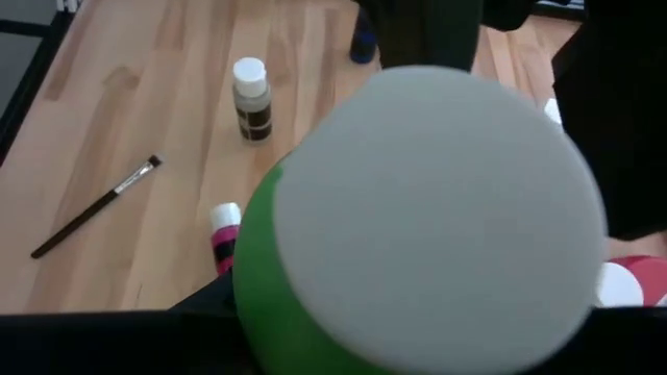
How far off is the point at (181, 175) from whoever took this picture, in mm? ~341 mm
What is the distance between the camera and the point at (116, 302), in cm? ~28.5 cm
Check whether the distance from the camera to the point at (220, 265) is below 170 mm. no
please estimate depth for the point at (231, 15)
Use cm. ~44.5 cm
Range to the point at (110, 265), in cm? ~29.7 cm
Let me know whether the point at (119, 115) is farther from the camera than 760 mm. no
